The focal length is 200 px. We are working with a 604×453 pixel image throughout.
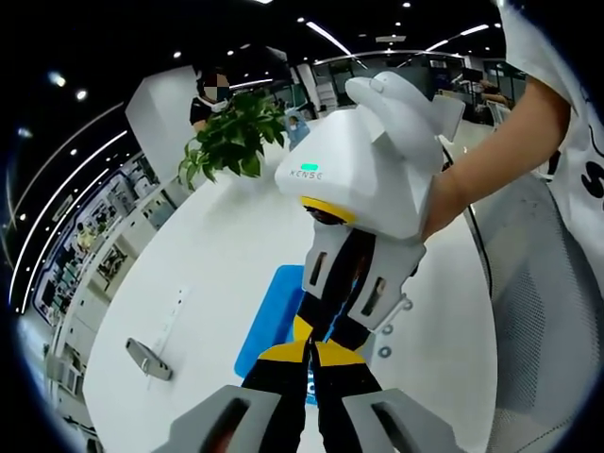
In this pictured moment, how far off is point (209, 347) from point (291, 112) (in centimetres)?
72.4

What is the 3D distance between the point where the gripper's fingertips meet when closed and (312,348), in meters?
0.009

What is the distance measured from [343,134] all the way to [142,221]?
2.818m

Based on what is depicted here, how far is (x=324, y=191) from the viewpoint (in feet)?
0.253

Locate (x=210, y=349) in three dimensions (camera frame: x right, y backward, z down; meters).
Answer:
(-0.176, -0.279, 0.188)

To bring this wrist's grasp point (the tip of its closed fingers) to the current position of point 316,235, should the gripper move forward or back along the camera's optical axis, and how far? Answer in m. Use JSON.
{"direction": "forward", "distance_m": 0.041}

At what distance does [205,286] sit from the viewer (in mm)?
397

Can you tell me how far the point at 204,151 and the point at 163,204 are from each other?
3.536m

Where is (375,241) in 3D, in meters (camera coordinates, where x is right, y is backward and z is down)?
(0.042, -0.127, -0.001)

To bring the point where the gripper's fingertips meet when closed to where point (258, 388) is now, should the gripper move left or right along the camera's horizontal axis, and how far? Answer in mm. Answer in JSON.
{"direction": "left", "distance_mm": 22}

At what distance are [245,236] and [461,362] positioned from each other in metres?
0.505

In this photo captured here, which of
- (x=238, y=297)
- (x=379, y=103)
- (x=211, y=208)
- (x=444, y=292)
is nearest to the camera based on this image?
(x=379, y=103)

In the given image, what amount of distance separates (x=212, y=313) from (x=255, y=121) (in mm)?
528

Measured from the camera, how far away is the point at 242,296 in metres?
0.347

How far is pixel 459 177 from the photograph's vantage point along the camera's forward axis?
0.397ft

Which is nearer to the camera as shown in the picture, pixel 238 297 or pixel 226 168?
pixel 238 297

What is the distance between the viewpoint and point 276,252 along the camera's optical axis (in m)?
0.404

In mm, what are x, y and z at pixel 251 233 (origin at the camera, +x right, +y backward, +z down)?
(-151, -483, -22)

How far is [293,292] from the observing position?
1.006 feet

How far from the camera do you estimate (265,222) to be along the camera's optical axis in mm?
499

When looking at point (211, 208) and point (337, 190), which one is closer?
point (337, 190)

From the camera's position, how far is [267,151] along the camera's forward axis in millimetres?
1008

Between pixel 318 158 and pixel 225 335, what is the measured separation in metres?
0.330

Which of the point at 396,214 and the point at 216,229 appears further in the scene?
the point at 216,229

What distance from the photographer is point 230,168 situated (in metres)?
0.543

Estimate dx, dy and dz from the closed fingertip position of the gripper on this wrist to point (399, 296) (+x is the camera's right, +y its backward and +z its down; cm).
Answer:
(5.1, 0.3, -2.4)

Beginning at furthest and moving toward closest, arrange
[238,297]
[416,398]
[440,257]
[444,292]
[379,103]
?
[238,297], [440,257], [444,292], [416,398], [379,103]
